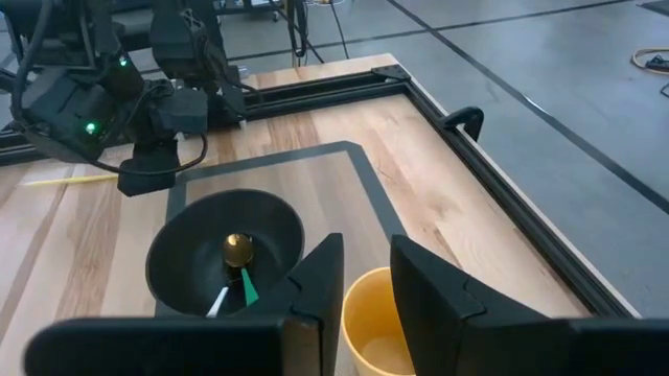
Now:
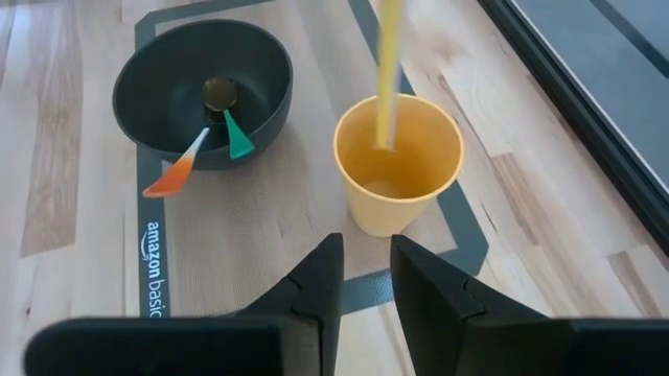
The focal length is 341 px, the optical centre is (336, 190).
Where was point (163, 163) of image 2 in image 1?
hidden
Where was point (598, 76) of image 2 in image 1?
[589, 201]
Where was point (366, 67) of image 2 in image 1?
[369, 221]
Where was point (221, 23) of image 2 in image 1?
[245, 192]
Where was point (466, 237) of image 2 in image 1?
out of view
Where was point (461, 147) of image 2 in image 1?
hidden
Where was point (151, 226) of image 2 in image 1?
out of view
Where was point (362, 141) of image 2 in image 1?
[364, 310]
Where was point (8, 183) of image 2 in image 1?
[29, 335]
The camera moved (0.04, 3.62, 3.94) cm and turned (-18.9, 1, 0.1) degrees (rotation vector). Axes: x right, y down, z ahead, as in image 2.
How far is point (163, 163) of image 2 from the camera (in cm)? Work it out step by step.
In image 1: hidden, so can't triangulate
Estimated depth ≈ 33.1 cm
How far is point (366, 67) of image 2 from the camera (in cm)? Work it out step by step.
In image 1: (369, 221)
Lens distortion: small
Without the rotation = (369, 221) rotated by (18.9, -1, -0.1) degrees = (364, 107)
Shift in y = 107 - 67 = 40 px
Pixels from centre = 107 - 190 = -83 px
Depth = (focal length · move down - pixels from centre · move ahead) / shift = (341 · 3.62 - (-83) · 3.94) / 40 = (1234.42 - (-327.02)) / 40 = 1561.44 / 40 = 39.0 cm
